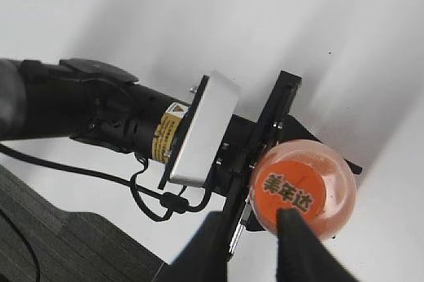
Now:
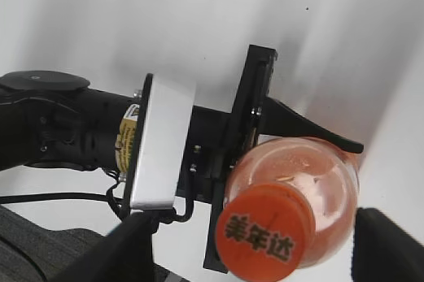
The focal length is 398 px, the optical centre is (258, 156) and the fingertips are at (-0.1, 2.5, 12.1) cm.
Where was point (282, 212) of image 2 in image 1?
[307, 176]
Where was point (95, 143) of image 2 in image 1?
[137, 129]
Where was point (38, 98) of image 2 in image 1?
[105, 80]
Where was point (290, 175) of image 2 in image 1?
[311, 162]
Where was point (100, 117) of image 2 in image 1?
[146, 108]
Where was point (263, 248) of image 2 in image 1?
[290, 200]
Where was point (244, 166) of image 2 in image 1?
[268, 158]
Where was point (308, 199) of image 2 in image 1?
[323, 180]
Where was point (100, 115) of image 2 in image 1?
[146, 106]
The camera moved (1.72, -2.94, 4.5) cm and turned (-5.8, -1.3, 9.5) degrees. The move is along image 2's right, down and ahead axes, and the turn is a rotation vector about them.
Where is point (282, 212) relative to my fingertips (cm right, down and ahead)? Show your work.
In image 1: (307, 176)
Lens distortion: small
With the camera's turn undone = (307, 176) rotated by (5.8, 1.3, -9.5) degrees = (316, 127)
Disparity in y = 127 - 212 = -85 px
Pixels from centre = 127 - 156 = -29 px
Depth = (focal length * move down - pixels from centre * move ahead) / disparity = (398 * (-2.94) - (-29) * 4.5) / (-85) = (-1170.12 - (-130.5)) / (-85) = -1039.62 / (-85) = 12.2 cm
Right of the camera = (x - centre x) * depth / focal length = (282 - 258) * 12.2 / 398 = 0.7 cm
Down from the camera = (y - centre y) * depth / focal length = (212 - 156) * 12.2 / 398 = 1.7 cm
From the fingertips = (right, down, depth) - fingertips = (0.7, 1.7, 12.2) - (-0.1, 2.5, 12.1) = (0.8, -0.8, 0.1) cm
If I closed now, would that point be between the fingertips? yes
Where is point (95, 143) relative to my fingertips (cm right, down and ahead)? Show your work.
In image 1: (137, 129)
Lens distortion: small
With the camera's turn undone = (137, 129) rotated by (5.8, 1.3, -9.5) degrees = (140, 108)
Disparity in x = 140 - 95 = 45 px
Pixels from centre = 140 - 258 = -118 px
Depth = (focal length * move right - pixels from centre * move ahead) / disparity = (398 * 1.72 - (-118) * 4.5) / 45 = (684.56 - (-531)) / 45 = 1215.56 / 45 = 27.0 cm
Right of the camera = (x - centre x) * depth / focal length = (95 - 258) * 27.0 / 398 = -11.1 cm
Down from the camera = (y - centre y) * depth / focal length = (143 - 156) * 27.0 / 398 = -0.9 cm
From the fingertips = (right, down, depth) - fingertips = (-11.1, -0.9, 27.0) - (-0.1, 2.5, 12.1) = (-11.0, -3.4, 14.9) cm
If I closed now, would that point be between the fingertips? no
